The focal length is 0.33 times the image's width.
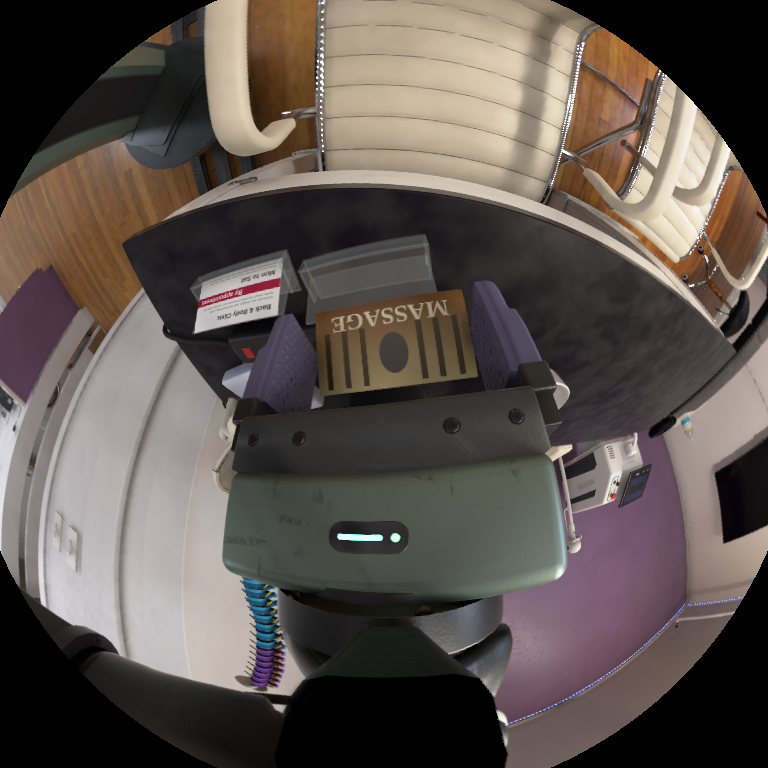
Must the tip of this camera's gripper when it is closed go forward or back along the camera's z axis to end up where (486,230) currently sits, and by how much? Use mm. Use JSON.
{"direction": "forward", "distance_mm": 30}

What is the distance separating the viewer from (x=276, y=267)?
173mm

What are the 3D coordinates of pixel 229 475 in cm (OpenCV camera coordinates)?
(-20.0, 11.8, 26.9)

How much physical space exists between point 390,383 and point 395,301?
4.7cm

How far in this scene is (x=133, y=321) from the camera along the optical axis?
0.62m

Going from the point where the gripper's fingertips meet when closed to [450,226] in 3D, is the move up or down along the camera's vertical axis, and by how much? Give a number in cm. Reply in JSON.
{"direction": "up", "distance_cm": 8.5}

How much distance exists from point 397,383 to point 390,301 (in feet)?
0.16

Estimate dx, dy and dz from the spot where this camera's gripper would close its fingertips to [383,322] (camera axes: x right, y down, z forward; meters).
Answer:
(-0.001, -0.003, 0.012)

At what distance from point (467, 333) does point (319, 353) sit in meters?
0.09

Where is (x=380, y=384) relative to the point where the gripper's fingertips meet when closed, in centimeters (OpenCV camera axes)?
(-0.3, 3.2, 1.0)

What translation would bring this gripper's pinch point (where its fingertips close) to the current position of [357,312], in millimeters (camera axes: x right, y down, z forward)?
(-17, -10, 16)

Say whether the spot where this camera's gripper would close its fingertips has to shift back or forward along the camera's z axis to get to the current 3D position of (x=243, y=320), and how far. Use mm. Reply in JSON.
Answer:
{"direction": "forward", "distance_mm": 43}

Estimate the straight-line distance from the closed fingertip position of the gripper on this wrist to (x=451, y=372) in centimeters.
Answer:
4.3

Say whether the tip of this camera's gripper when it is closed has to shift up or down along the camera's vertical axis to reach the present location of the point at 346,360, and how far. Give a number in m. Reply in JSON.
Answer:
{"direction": "down", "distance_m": 0.018}

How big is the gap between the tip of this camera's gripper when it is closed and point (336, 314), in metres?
0.04

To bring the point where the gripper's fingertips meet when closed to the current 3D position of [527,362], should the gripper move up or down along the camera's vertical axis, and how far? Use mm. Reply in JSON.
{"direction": "down", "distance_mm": 24}

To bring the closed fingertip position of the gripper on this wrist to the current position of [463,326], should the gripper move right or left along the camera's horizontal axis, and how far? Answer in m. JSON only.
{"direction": "right", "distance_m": 0.043}

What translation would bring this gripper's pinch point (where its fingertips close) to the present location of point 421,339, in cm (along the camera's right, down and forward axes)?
(1.9, 0.7, 0.8)

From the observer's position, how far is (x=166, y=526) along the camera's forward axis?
0.28 metres

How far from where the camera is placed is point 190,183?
0.54m
